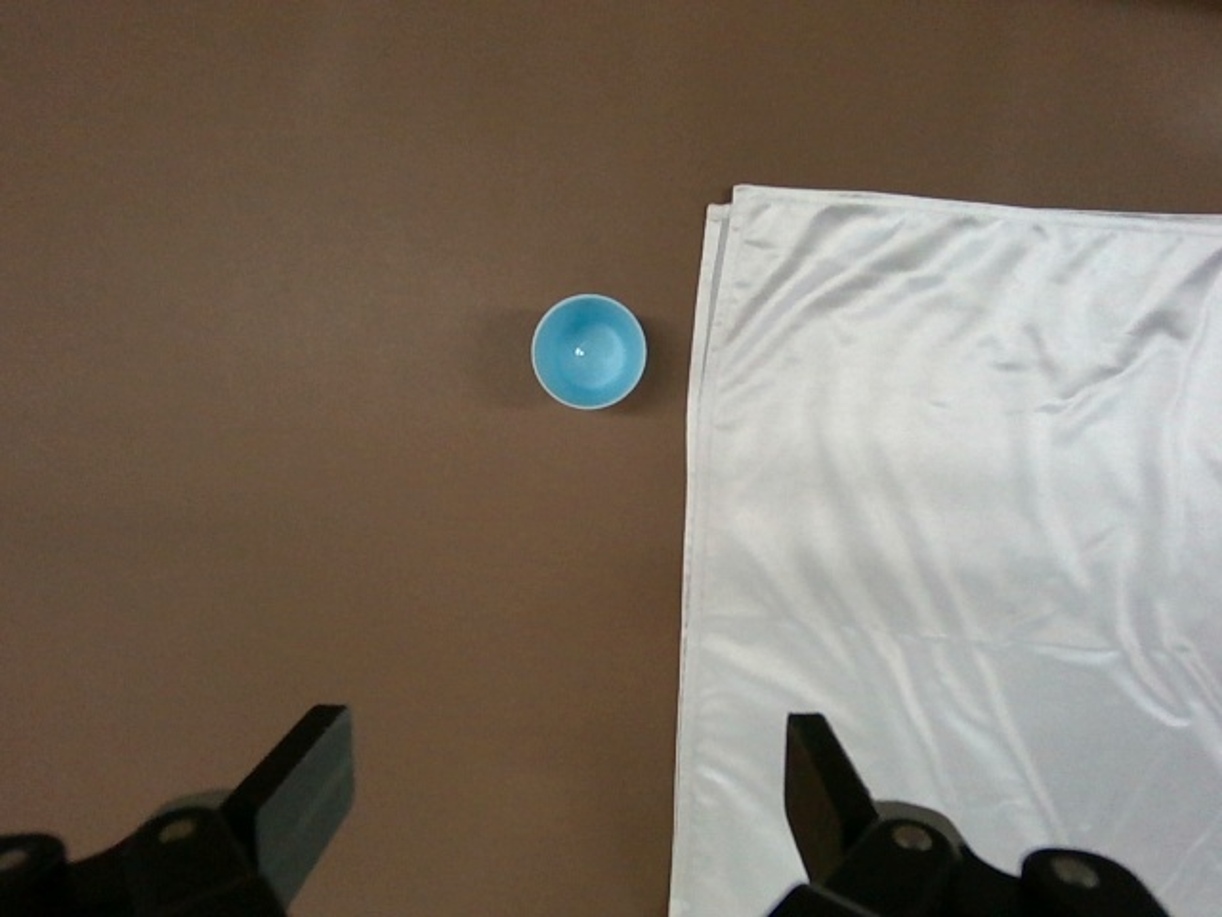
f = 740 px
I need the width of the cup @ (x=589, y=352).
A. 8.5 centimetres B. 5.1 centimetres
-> A.
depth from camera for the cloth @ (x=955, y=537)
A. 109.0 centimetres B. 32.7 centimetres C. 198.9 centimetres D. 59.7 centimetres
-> D.
